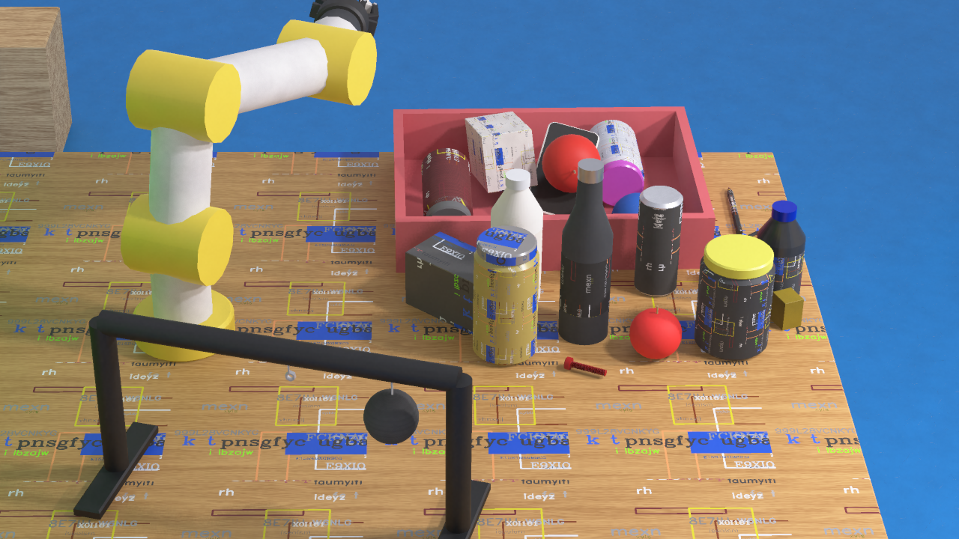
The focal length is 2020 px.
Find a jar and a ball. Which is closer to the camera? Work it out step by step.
Jar: at (446, 183), depth ~ 255.6 cm
Ball: at (391, 416), depth ~ 203.0 cm
Comparison: 203.0 < 255.6
Answer: ball
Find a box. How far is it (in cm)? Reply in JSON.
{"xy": [499, 149], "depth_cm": 262.8}
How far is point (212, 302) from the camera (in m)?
2.424
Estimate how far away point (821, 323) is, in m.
2.463
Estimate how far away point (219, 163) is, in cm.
278.2
